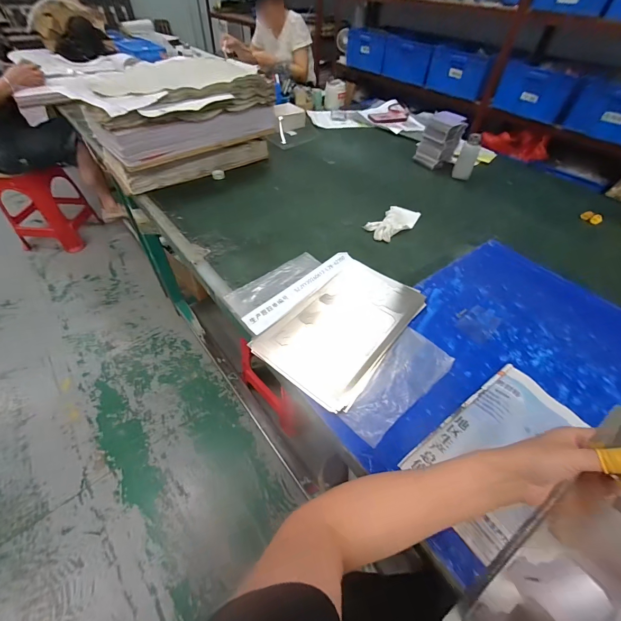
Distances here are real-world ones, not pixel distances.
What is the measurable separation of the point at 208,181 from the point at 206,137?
0.413ft

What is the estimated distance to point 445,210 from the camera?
84.0cm

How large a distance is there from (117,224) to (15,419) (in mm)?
1218

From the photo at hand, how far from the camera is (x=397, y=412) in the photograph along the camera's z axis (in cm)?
44.9

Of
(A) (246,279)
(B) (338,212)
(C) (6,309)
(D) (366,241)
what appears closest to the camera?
(A) (246,279)

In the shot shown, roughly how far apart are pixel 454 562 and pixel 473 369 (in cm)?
27.6

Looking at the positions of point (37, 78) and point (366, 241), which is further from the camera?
point (37, 78)

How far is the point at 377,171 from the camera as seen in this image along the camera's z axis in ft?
3.155

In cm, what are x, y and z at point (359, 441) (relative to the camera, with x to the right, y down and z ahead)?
(7.0, 18.7, 42.7)

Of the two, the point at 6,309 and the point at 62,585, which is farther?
the point at 6,309

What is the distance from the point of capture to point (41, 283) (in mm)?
1674

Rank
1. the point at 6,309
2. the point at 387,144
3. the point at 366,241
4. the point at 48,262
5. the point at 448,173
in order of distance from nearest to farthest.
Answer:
the point at 366,241 < the point at 448,173 < the point at 387,144 < the point at 6,309 < the point at 48,262

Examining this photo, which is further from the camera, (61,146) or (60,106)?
(61,146)

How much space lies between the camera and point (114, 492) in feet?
3.404

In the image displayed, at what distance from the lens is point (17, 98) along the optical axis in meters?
1.338

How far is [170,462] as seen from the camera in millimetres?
1110

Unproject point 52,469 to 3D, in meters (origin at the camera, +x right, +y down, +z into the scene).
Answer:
(-0.929, 0.575, 1.084)

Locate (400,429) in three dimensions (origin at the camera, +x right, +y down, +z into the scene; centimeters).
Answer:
(13.2, 17.5, 44.1)

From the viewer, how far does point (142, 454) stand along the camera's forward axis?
1.123 m

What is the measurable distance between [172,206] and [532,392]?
901mm

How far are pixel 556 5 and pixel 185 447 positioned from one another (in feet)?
8.261

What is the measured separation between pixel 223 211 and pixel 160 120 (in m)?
0.245

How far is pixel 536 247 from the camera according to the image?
32.57 inches
